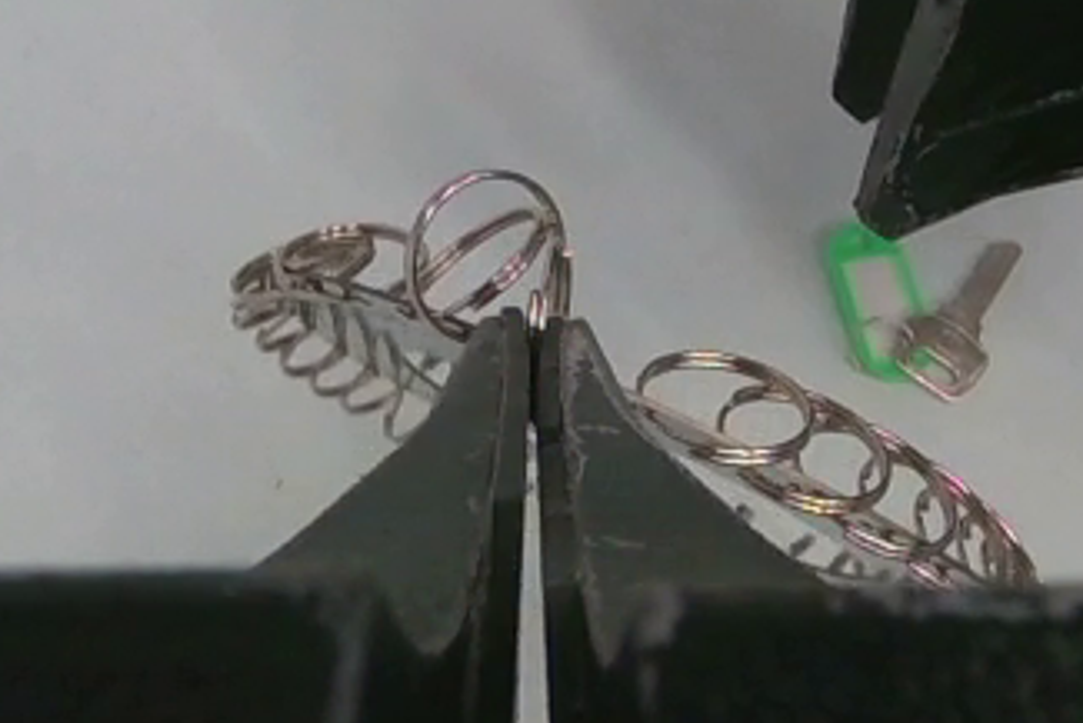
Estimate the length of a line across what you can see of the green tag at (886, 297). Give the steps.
Actual size ≈ 2.4 cm
Edges: (838, 312), (917, 288)
Apparent size = √((917 − 838)² + (312 − 288)²) = 83 px
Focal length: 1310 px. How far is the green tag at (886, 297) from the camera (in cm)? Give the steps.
Distance from the camera = focal length × actual size ÷ apparent size = 1310 × 2.4 ÷ 83 = 37.9 cm
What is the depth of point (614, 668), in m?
0.04
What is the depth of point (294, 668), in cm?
3.3
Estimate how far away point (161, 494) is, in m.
0.37
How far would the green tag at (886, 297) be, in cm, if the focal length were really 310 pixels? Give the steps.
Distance from the camera = focal length × actual size ÷ apparent size = 310 × 2.4 ÷ 83 = 9.0 cm
